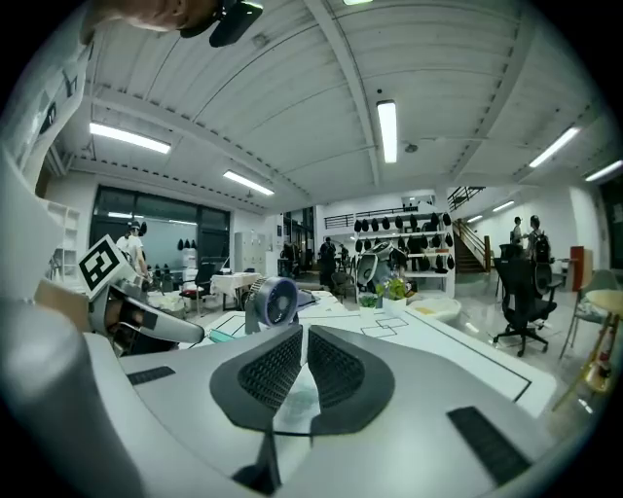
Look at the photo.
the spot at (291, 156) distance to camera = 2.32 m
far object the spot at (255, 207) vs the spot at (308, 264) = The spot at (308, 264)
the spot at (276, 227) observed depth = 5.10 m
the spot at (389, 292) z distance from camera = 0.48 m
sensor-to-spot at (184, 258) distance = 2.65 m
